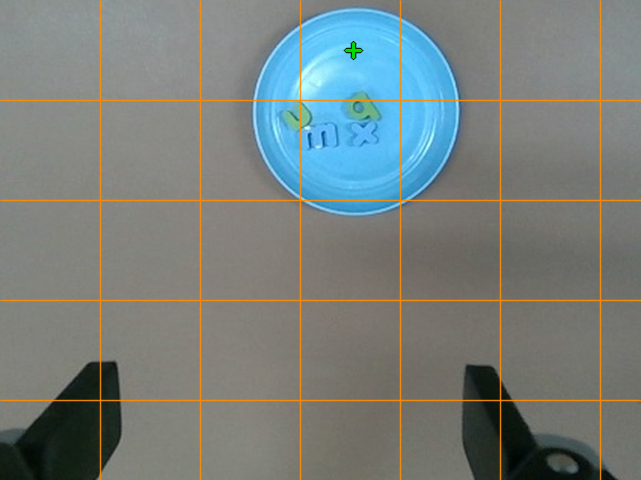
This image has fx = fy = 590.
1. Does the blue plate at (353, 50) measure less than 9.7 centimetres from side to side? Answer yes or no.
no
